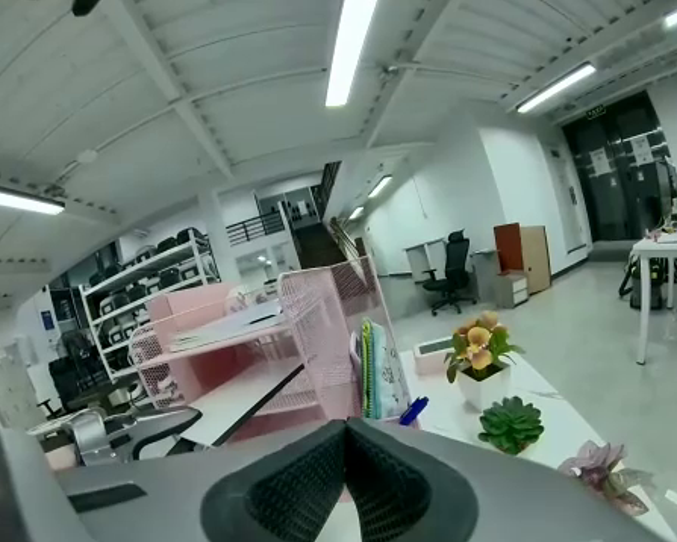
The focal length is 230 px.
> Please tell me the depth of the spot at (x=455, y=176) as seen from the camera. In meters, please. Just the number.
3.27
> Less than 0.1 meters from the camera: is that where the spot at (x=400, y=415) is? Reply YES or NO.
NO
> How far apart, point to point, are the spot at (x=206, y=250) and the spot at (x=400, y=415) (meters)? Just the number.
3.37
